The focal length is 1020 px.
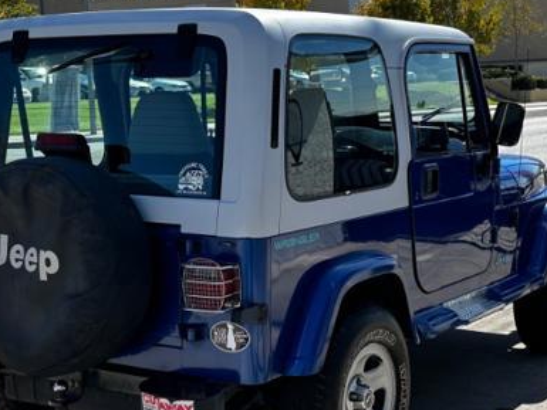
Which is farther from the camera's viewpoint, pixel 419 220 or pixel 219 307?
pixel 419 220

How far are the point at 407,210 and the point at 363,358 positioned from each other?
0.82 m

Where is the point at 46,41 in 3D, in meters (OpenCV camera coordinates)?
(-0.98, -0.70, 4.41)

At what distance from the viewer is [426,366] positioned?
621 centimetres

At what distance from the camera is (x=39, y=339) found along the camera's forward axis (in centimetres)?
378

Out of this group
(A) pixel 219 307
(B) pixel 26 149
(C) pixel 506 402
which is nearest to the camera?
(A) pixel 219 307

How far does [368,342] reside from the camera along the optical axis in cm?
424

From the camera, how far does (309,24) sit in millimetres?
4175

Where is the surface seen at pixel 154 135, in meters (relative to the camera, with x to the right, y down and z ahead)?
(-0.48, -0.28, 4.10)

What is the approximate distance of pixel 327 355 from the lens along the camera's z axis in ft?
13.3

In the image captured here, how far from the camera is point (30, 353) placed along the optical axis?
3.81 meters

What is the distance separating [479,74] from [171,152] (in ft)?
7.23

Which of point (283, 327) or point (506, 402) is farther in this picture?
point (506, 402)

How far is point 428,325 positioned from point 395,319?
0.33 m

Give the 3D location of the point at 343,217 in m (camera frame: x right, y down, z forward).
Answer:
(0.29, 0.05, 4.26)

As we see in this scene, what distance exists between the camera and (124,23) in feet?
13.7

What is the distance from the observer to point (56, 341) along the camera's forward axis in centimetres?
374

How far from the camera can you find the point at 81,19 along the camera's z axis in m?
4.30

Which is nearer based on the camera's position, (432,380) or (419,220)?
(419,220)

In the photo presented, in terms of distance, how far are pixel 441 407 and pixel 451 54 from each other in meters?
1.87

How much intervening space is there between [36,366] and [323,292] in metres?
1.13

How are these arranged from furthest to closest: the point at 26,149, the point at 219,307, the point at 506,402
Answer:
the point at 506,402 → the point at 26,149 → the point at 219,307

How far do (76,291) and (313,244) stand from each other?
38.2 inches
